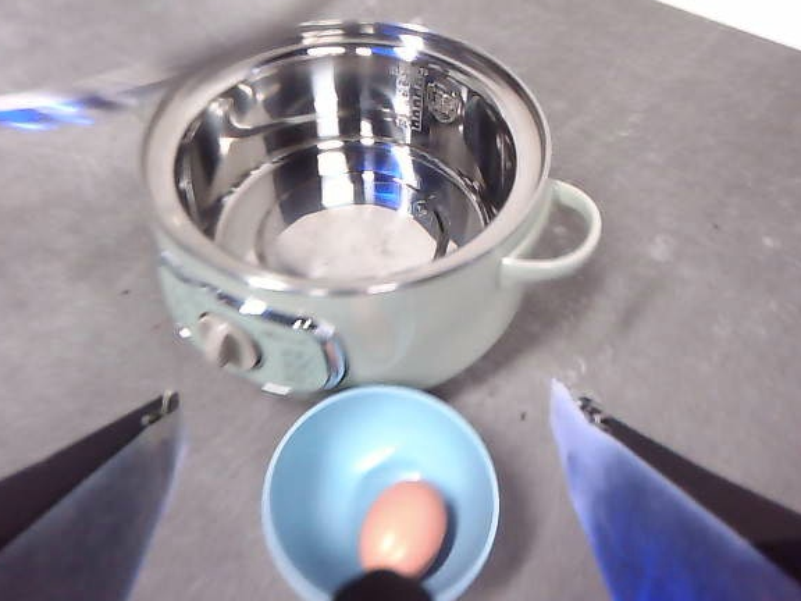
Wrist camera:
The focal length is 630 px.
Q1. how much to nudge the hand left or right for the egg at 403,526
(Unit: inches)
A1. Right by 0.7 inches

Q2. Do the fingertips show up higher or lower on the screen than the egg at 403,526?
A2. Higher

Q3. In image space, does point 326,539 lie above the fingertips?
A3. No

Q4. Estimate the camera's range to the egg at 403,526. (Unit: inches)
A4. About 12.8 inches

